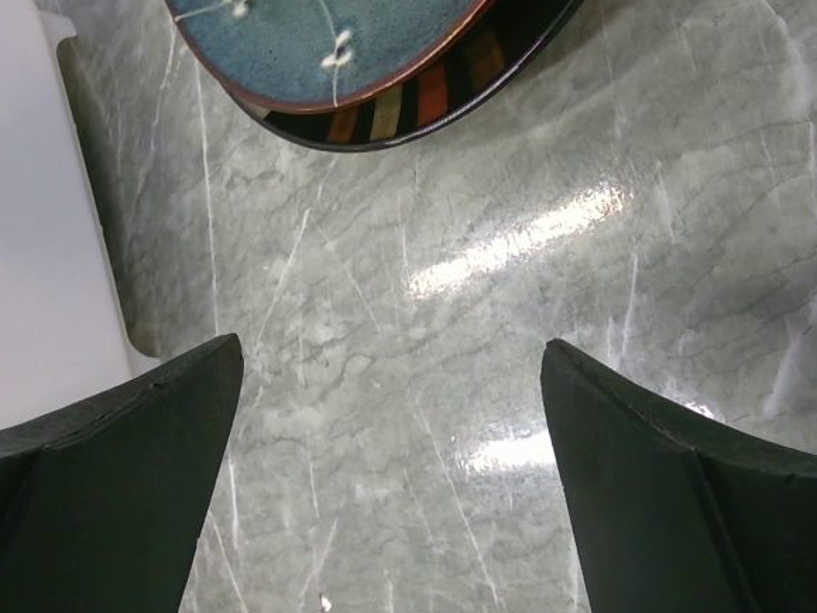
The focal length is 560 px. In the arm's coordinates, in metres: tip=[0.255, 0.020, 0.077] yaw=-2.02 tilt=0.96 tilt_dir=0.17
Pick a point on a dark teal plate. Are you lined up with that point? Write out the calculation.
Dark teal plate: at (313, 37)
Spot straight below the gripper: (516, 310)
Offset right in the image ≈ -0.063 m
Offset up in the image ≈ 0.098 m
Image right, in the arm's axes = (cos(yaw), sin(yaw)) = (cos(-2.02), sin(-2.02)) = (-0.434, -0.901)
Image up, in the arm's axes = (-sin(yaw), cos(yaw)) = (0.901, -0.434)
Move = offset right · image right + offset up · image up = -0.063 · (-0.434, -0.901) + 0.098 · (0.901, -0.434) = (0.116, 0.014) m
Goal = tip + move = (0.255, 0.020) + (0.116, 0.014) = (0.371, 0.034) m
Distance to move = √(0.116² + 0.014²) = 0.117 m
Lined up (within 0.02 m)? 0.117 ≥ 0.02, so no
